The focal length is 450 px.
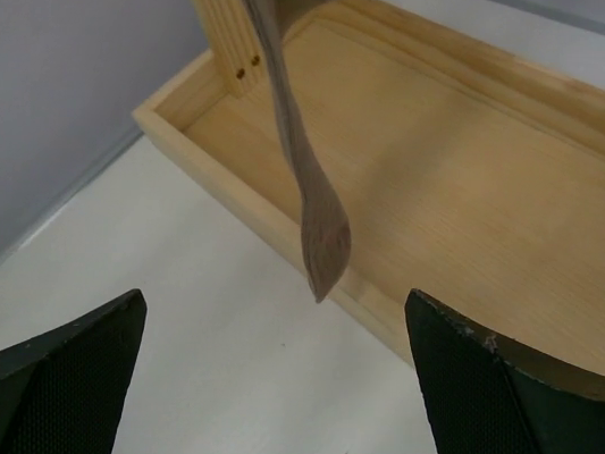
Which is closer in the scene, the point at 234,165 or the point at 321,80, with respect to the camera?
the point at 234,165

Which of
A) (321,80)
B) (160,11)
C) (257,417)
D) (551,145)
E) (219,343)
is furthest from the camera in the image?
(160,11)

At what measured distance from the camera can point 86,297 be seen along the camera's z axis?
0.38 m

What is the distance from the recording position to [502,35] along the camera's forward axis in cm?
44.6

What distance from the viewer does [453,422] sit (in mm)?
114

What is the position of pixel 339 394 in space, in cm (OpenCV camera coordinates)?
(2.6, 11.6, 30.6)

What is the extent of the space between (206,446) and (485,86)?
36.4 cm

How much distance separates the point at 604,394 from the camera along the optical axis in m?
0.07

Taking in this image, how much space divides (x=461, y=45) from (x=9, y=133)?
0.43 meters

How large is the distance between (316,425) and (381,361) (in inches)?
2.48

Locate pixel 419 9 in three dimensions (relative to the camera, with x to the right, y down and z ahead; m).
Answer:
(0.125, -0.234, 0.486)

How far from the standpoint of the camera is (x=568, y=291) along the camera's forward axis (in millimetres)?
310

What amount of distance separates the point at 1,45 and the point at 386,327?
1.351ft

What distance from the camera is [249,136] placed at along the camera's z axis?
0.43 metres

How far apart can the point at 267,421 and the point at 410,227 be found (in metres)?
0.18

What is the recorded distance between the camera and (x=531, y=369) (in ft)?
0.29

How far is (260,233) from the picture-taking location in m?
0.36

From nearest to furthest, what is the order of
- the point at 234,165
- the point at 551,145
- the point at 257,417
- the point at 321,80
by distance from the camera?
the point at 257,417 < the point at 551,145 < the point at 234,165 < the point at 321,80

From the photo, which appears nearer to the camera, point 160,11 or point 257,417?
point 257,417

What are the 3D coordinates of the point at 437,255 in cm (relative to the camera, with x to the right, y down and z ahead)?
(10.2, 2.2, 33.9)

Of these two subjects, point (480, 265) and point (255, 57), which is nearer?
point (480, 265)

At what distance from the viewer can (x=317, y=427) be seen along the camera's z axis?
29.8 cm

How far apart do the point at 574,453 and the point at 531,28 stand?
47.5 centimetres
